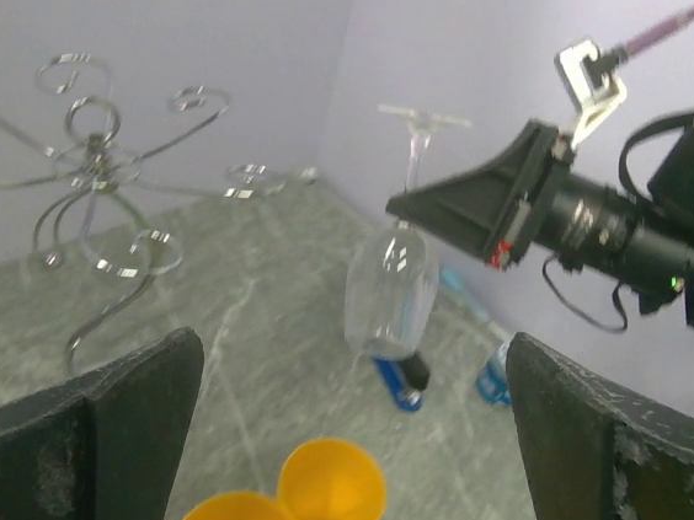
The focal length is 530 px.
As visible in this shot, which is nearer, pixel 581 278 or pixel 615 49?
pixel 615 49

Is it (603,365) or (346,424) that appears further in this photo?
(603,365)

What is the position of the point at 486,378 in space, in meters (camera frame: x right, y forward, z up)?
(0.189, 0.704, -0.160)

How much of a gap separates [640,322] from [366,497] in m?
0.500

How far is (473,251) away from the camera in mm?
369

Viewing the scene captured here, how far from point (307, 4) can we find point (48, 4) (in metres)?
0.364

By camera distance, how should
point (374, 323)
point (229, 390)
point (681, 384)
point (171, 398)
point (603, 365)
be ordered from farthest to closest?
1. point (603, 365)
2. point (681, 384)
3. point (229, 390)
4. point (374, 323)
5. point (171, 398)

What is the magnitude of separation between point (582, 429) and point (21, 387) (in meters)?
0.633

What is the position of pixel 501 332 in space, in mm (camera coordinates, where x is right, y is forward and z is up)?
(245, 825, -115)

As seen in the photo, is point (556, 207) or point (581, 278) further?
point (581, 278)

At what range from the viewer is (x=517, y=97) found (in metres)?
0.730

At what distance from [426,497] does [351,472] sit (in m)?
0.190

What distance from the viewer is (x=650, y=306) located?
357mm

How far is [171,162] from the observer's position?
2.654 ft

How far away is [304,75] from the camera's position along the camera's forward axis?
2.934 feet

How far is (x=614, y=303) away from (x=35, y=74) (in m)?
0.753

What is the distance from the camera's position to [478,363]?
0.760m

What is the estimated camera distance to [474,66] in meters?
0.758

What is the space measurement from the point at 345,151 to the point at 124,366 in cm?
91.2

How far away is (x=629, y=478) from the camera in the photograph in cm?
7.5

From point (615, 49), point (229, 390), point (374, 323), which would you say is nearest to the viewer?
point (615, 49)

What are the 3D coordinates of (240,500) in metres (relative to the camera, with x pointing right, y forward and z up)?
(-0.077, 0.383, -0.175)

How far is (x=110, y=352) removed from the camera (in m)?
0.636
